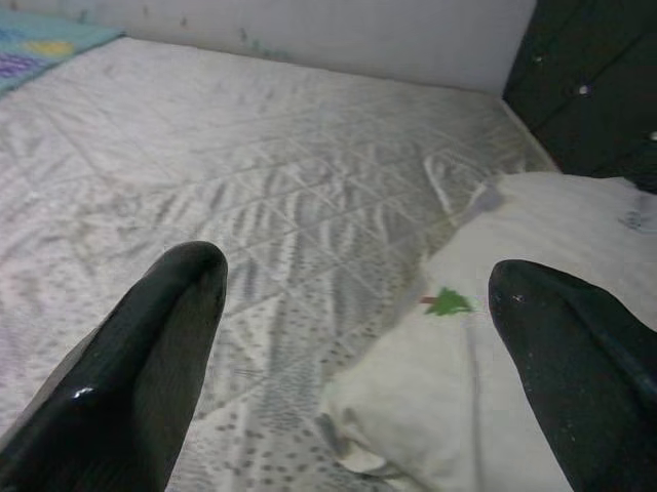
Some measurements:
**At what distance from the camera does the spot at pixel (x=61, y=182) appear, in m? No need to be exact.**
Approx. 0.67 m

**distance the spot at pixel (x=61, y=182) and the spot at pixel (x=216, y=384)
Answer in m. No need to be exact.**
Approx. 0.47 m

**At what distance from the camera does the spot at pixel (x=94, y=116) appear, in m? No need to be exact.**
Approx. 0.86 m

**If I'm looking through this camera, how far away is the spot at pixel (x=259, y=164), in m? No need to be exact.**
Approx. 0.80 m

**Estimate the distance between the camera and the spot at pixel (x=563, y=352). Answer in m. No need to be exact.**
Approx. 0.07 m

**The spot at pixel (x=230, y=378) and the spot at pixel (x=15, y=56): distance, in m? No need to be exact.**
Approx. 1.09 m

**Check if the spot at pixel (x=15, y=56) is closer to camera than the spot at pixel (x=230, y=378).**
No

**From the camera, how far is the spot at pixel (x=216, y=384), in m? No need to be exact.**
Approx. 0.44 m

